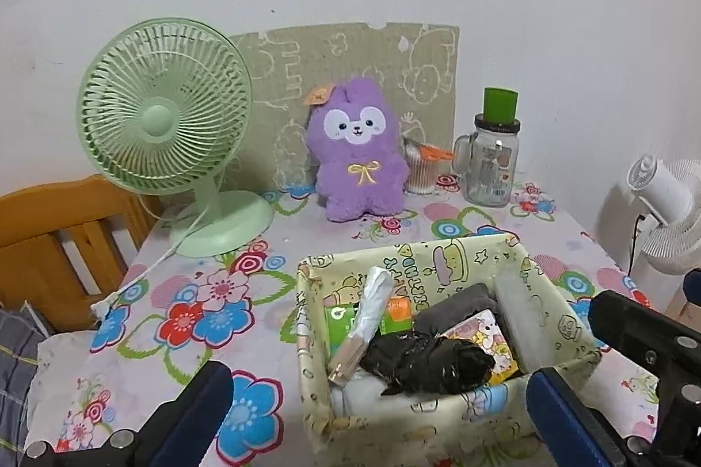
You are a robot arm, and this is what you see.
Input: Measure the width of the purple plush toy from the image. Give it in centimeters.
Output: 12.6
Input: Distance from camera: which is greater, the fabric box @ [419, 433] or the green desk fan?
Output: green desk fan
